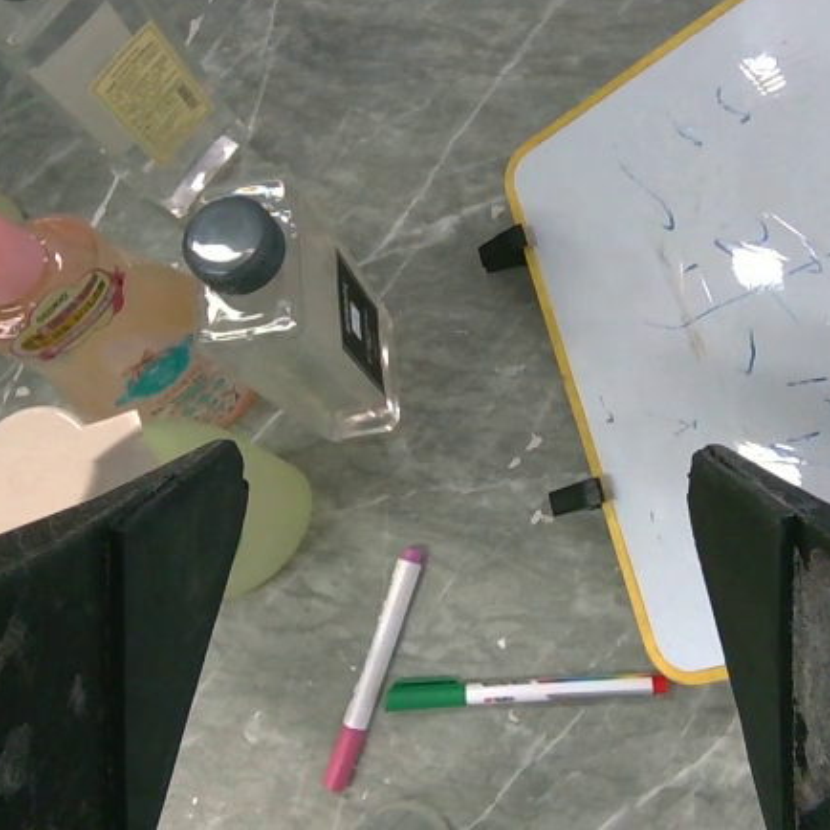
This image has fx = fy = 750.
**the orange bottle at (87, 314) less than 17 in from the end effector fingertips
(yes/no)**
yes

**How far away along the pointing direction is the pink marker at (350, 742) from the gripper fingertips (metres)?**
0.010 m

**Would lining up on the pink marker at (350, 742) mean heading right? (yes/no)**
no

